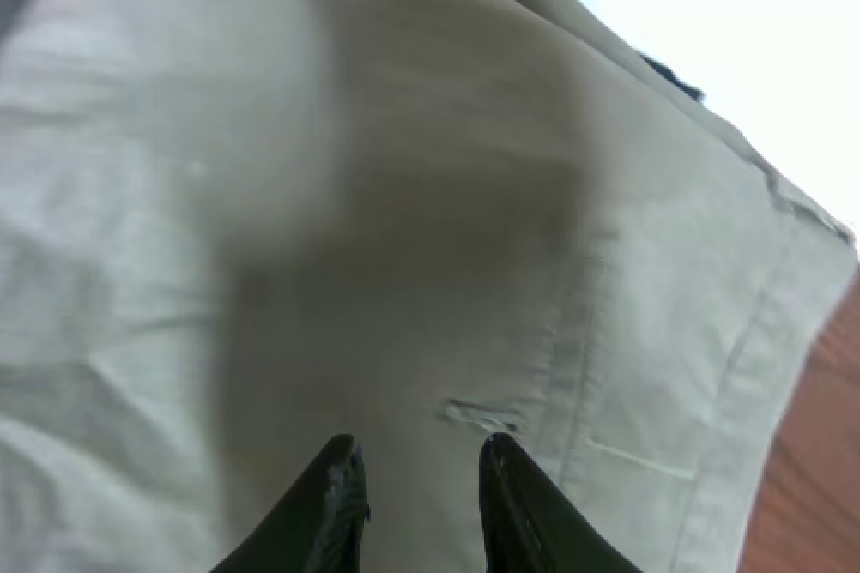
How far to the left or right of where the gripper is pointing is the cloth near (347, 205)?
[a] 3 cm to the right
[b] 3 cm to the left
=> b
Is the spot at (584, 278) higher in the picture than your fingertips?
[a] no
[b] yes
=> b
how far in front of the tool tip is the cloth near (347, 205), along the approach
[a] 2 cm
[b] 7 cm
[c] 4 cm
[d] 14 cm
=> d
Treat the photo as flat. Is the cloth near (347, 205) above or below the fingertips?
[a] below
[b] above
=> b
